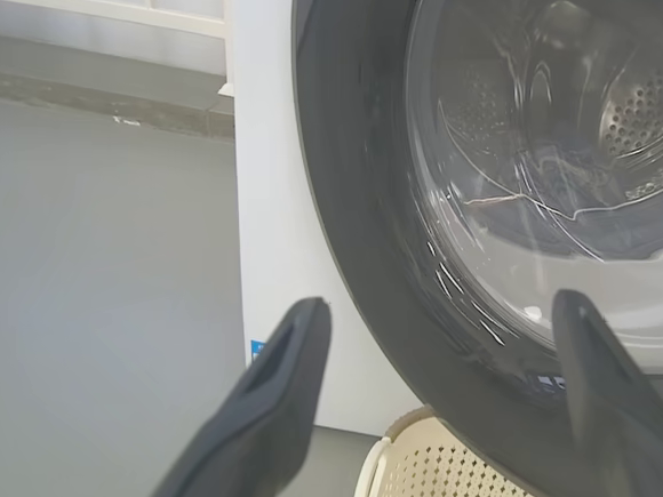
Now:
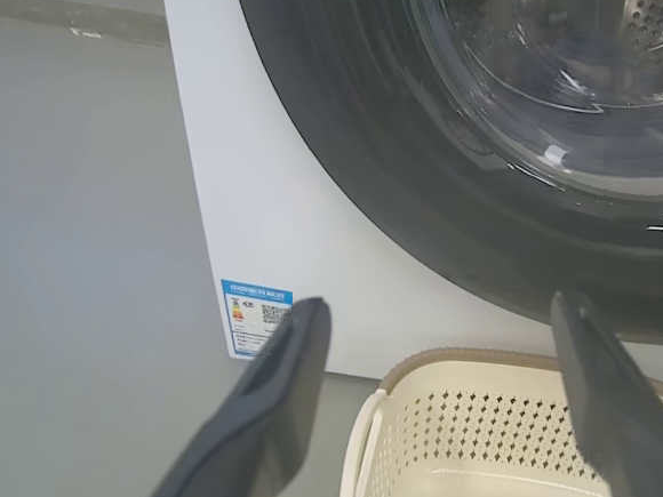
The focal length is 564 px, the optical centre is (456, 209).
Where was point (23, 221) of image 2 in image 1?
[66, 285]
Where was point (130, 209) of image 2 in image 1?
[161, 278]
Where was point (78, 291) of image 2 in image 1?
[113, 350]
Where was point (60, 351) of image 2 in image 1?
[96, 402]
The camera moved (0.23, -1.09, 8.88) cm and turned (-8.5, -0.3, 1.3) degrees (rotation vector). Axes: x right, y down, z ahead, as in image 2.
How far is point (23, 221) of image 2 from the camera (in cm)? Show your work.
Match in image 1: (66, 285)
Lens distortion: too large to triangulate
Estimated depth ≈ 64.2 cm
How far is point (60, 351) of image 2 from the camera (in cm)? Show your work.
Match in image 1: (96, 402)
Lens distortion: too large to triangulate
Estimated depth ≈ 52.4 cm
